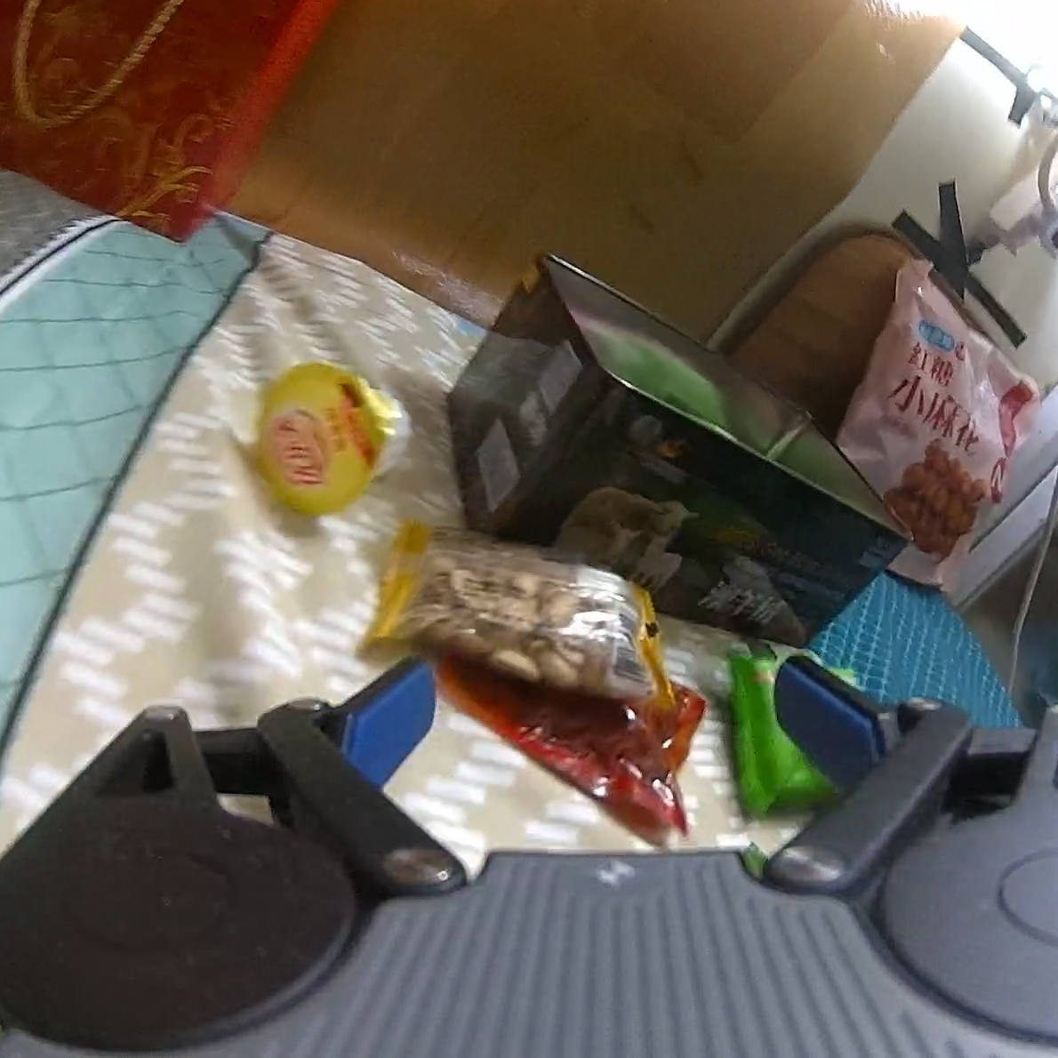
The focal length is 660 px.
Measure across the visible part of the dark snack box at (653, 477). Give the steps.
True size: about 21.8 cm
Edge pixels: (469, 363), (850, 599)
Size in the image = sqrt((850 - 469)^2 + (599 - 363)^2) = 448 px
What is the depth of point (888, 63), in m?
0.36
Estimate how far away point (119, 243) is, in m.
0.22
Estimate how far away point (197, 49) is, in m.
0.20
